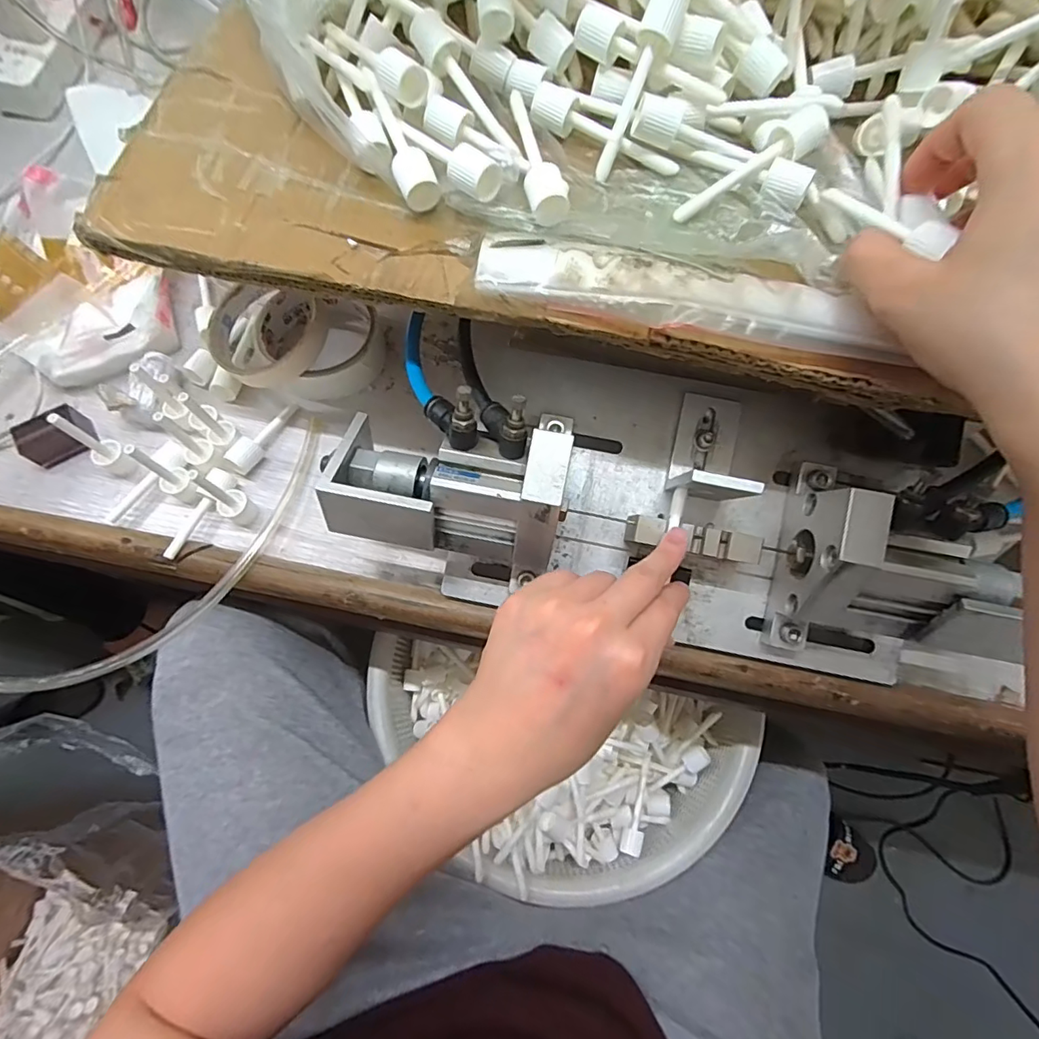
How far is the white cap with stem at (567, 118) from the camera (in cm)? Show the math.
Endpoints: (530, 110), (679, 166)
True size: about 8.1 cm
Apparent size = sqrt((679 - 530)^2 + (166 - 110)^2) = 159 px
Focal length: about 520 px
Depth = focal length * true size / apparent size = 520 * 8.1 / 159 = 26.5 cm
